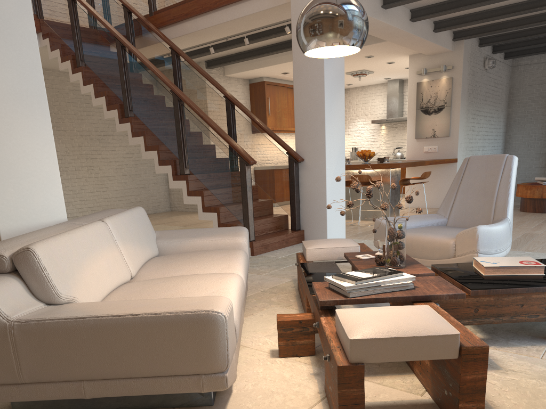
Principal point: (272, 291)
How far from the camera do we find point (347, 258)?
314 centimetres

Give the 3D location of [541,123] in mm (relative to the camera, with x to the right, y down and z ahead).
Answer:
(6022, -3768, 10427)

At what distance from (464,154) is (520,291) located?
7.31m

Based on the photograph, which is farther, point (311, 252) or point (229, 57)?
point (229, 57)

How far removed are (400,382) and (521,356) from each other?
0.73 meters

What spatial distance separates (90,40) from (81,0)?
1.63ft

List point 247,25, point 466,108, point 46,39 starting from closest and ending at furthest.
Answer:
point 247,25
point 46,39
point 466,108

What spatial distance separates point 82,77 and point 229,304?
20.0ft

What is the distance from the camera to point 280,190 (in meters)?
6.02

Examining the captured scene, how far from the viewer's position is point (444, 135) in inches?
339

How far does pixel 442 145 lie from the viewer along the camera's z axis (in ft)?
28.5

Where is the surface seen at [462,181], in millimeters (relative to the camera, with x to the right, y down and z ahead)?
(1643, -947, 4029)

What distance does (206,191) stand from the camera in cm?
560

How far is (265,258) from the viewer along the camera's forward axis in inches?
204

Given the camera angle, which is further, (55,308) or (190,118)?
(190,118)

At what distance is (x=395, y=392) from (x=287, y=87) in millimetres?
10189

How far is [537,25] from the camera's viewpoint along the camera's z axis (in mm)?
7343

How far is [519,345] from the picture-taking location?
2542mm

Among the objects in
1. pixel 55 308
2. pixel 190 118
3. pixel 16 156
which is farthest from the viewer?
pixel 190 118

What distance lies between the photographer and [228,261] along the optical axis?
9.78 ft

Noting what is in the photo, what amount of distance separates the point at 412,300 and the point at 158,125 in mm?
4728

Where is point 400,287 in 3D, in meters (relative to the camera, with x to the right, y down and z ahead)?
(0.63, -0.02, 2.30)
